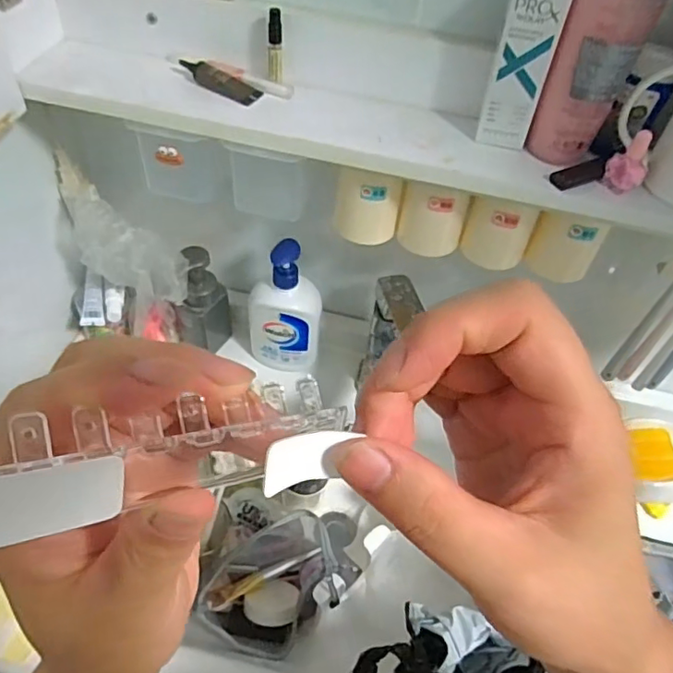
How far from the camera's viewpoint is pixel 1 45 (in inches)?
18.55

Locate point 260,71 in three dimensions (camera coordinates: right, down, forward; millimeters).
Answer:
(-70, -245, 535)

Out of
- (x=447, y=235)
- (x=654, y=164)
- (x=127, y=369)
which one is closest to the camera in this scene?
(x=127, y=369)

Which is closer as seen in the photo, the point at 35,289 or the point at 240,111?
the point at 240,111

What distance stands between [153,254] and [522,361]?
55.9 centimetres

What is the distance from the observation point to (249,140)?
19.37 inches

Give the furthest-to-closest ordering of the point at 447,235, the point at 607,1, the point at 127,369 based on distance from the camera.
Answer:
the point at 447,235, the point at 607,1, the point at 127,369

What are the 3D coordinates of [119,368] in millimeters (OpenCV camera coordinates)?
(-46, 7, 119)

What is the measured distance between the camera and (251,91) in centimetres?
51.9

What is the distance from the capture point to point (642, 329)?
58.6 cm

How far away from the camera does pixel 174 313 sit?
0.709 metres

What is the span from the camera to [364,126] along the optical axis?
0.506 metres

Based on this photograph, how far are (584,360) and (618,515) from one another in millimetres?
42

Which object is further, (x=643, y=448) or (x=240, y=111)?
(x=643, y=448)

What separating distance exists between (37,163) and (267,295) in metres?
0.280

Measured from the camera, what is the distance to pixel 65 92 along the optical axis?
47.7 centimetres

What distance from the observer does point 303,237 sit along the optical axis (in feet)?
2.396

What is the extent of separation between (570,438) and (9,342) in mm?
653

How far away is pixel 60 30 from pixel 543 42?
1.413 feet

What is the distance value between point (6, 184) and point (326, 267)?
0.372 m

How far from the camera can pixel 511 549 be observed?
137mm

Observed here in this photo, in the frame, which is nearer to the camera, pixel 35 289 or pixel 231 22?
pixel 231 22

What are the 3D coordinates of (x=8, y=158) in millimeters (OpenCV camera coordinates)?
(-329, -178, 574)
